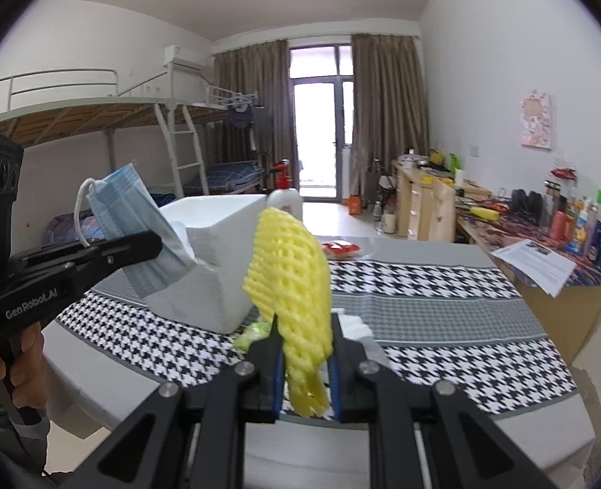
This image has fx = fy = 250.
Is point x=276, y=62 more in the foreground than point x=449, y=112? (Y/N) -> N.
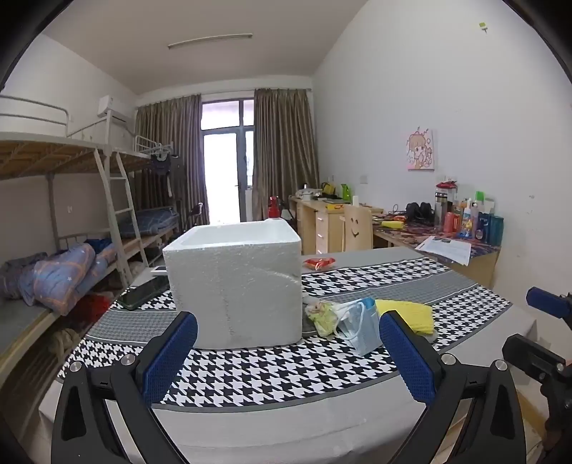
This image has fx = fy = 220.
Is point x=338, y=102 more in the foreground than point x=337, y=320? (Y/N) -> N.
